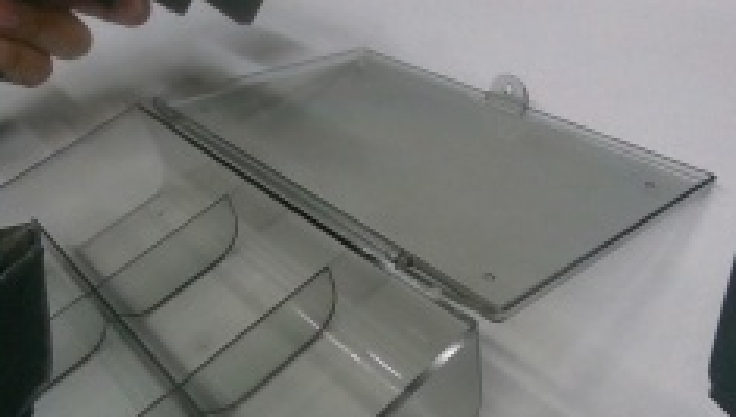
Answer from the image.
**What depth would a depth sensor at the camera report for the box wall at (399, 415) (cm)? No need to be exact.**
16

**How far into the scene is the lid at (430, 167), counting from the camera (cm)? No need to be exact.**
28

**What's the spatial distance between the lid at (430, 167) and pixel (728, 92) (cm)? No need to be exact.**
12

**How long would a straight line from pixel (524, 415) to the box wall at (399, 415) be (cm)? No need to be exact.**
5

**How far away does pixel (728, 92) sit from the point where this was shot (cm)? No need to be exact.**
29

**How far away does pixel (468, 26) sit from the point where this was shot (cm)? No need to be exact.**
36

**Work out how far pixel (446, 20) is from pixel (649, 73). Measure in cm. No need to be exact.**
11

